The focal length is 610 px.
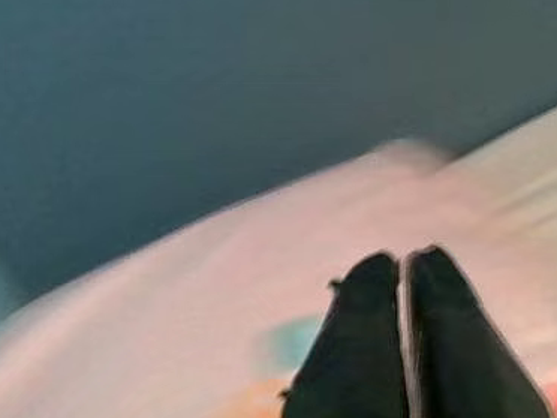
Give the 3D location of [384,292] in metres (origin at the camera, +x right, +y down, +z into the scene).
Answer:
(0.015, 0.012, 0.086)

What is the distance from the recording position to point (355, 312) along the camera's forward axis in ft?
0.27

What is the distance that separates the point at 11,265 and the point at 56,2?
19.1 cm

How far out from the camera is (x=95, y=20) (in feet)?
1.37

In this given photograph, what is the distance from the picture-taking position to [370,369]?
0.07 m

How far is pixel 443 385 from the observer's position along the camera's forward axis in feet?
0.23

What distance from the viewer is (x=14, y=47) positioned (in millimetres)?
409

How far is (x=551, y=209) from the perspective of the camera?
49.0cm

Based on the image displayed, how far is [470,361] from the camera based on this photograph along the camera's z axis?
0.231ft

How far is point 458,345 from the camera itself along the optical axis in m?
0.07

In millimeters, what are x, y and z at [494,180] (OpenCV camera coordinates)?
(199, -26, 544)

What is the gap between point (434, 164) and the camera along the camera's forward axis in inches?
22.76

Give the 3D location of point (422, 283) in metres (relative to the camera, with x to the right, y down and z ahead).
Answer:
(0.021, 0.011, 0.086)
